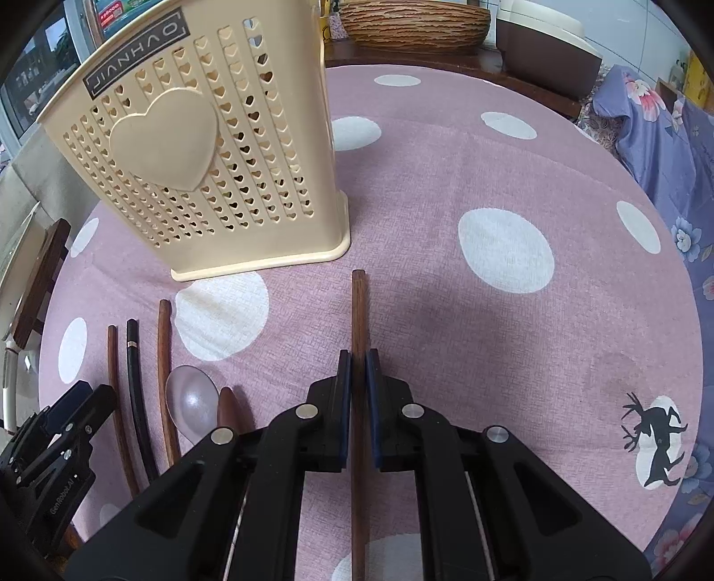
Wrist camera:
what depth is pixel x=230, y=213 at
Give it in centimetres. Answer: 12.3
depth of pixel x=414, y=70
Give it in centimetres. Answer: 35.3
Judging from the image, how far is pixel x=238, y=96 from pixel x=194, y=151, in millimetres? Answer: 31
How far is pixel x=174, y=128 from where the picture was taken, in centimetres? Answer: 7.4
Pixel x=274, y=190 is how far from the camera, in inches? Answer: 4.5
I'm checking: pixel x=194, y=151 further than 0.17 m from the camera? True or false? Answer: false
